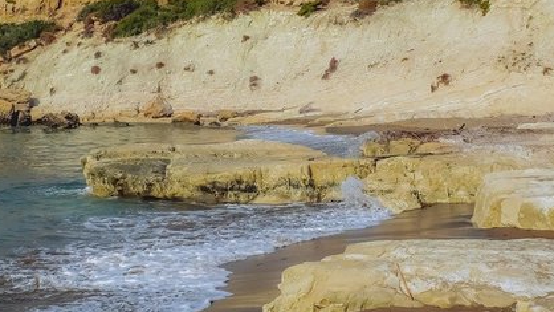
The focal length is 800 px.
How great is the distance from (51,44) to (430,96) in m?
26.9

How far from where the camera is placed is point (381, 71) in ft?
122

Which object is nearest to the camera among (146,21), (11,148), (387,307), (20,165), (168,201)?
(387,307)

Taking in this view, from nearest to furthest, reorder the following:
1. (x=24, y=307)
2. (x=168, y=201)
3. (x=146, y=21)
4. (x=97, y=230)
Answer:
(x=24, y=307), (x=97, y=230), (x=168, y=201), (x=146, y=21)

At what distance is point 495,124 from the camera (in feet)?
85.2

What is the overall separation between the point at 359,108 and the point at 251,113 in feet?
18.9

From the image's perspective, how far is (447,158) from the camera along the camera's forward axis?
553 inches

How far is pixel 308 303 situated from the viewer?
644 centimetres

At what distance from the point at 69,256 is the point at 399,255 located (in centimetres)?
503

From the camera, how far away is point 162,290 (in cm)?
830

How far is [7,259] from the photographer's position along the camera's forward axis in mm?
10105

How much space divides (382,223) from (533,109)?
1899cm

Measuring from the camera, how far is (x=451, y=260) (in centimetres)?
649

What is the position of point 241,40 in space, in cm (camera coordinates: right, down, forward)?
(-191, -625, 4329)

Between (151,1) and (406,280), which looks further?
(151,1)

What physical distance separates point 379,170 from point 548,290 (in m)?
8.07

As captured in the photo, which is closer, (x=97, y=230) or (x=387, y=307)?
(x=387, y=307)

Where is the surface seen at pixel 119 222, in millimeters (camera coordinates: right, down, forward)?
(-2500, 1055, 12633)

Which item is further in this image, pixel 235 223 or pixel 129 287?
pixel 235 223

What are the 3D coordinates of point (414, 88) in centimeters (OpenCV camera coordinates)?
(592, -292, 3466)

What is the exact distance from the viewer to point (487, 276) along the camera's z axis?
20.5ft

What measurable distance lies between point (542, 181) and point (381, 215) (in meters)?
3.41

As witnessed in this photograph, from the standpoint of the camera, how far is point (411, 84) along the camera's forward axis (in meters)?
35.1
